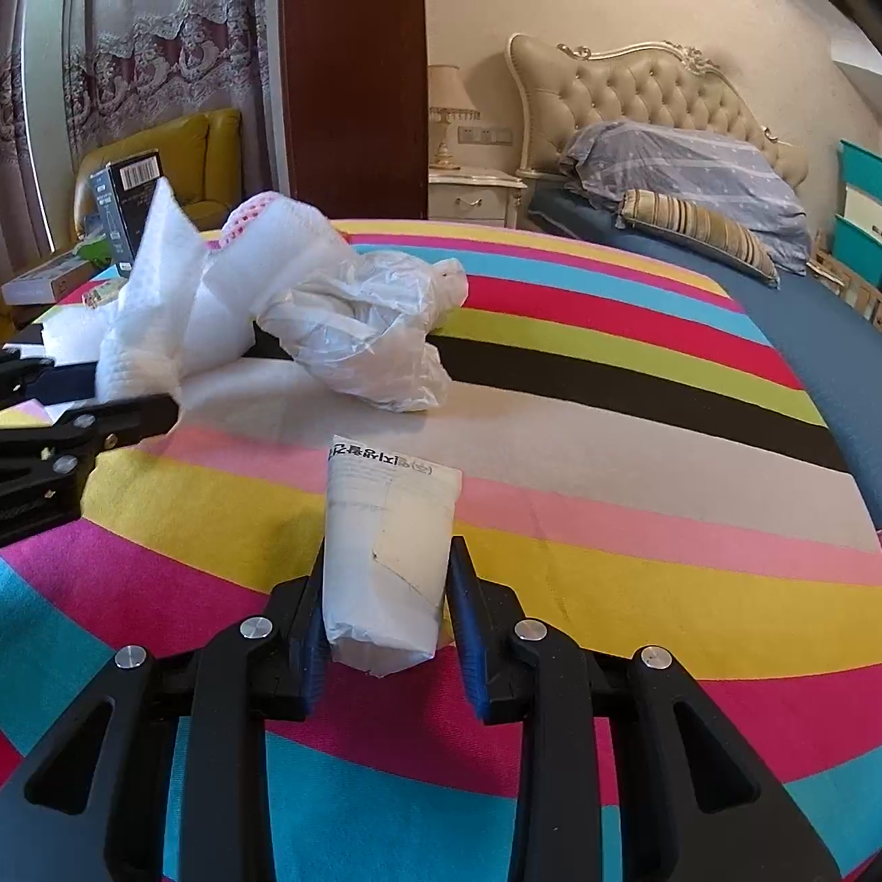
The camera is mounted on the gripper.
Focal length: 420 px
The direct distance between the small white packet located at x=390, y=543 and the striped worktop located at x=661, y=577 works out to 10.0cm.
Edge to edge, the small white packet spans 3.1cm.
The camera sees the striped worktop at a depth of 12.0cm.
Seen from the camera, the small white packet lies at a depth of 10.0cm.
